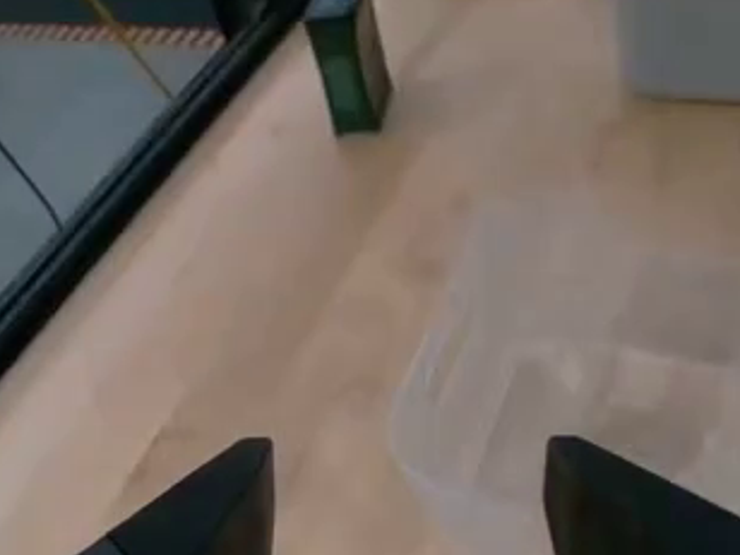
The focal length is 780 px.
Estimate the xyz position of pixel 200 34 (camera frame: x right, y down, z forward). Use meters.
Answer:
(-0.547, -0.775, 2.550)

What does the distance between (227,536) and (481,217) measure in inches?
14.39

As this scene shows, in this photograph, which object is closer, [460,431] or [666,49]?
[460,431]

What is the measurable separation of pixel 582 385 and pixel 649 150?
0.166 meters

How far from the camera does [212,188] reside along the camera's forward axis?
1.631ft

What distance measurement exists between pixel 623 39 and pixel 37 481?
1.286ft

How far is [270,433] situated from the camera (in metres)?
0.354

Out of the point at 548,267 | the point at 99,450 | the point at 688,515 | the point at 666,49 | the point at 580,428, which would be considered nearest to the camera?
the point at 688,515

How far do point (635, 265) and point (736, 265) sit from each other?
0.044 meters

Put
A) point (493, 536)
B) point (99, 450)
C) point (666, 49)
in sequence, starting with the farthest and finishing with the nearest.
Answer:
point (666, 49) → point (99, 450) → point (493, 536)

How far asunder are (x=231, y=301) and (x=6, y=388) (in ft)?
0.429

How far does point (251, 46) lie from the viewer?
1.932ft

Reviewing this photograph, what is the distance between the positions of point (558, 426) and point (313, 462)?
0.107 m

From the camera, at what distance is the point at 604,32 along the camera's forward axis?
0.532 meters

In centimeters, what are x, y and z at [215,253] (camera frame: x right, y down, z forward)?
(-9.0, -1.3, 45.3)

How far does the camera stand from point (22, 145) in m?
2.304

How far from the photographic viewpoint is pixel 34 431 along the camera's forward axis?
0.381 meters

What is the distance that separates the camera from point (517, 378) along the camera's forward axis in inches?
13.80

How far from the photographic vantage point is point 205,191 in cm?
49.6

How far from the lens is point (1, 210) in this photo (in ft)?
6.804

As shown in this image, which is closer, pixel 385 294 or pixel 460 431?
pixel 460 431

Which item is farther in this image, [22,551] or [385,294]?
[385,294]

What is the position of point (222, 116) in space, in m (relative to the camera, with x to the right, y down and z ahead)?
(-0.105, -0.112, 0.555)
